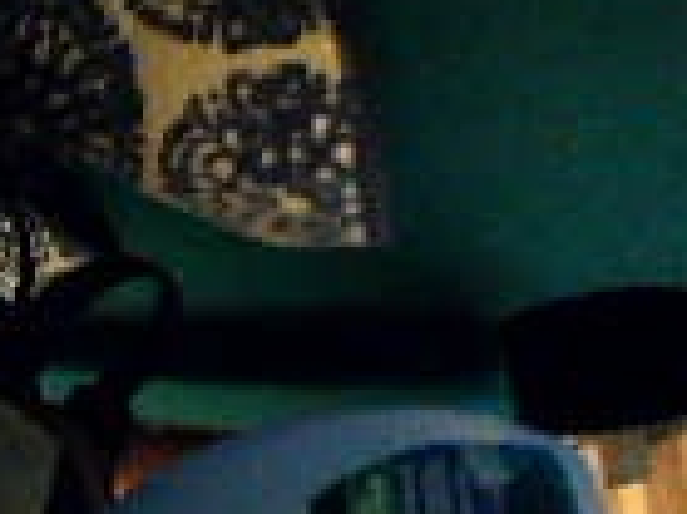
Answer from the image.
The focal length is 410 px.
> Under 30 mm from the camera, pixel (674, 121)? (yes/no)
no
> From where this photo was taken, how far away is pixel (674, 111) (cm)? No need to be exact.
7 cm
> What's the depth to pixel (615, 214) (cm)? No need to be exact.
10 cm
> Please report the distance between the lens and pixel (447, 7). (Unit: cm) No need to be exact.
6 cm
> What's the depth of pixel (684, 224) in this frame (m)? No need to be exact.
0.09 m
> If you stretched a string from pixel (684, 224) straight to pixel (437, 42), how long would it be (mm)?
95 mm
